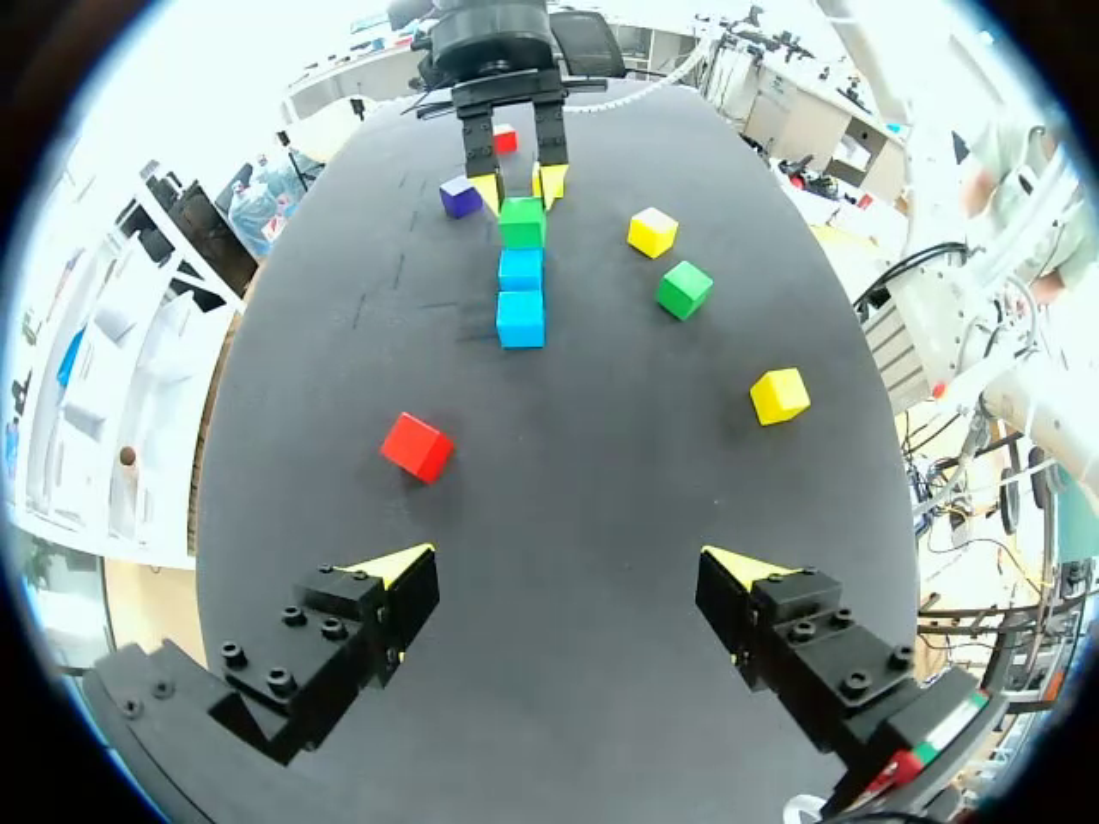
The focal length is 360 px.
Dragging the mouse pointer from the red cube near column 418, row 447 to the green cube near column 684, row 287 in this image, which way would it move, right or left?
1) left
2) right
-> 2)
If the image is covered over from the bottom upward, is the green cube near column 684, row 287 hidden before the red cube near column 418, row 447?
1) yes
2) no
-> 2)
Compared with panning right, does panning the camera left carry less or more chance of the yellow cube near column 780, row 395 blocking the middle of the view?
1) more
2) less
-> 2)
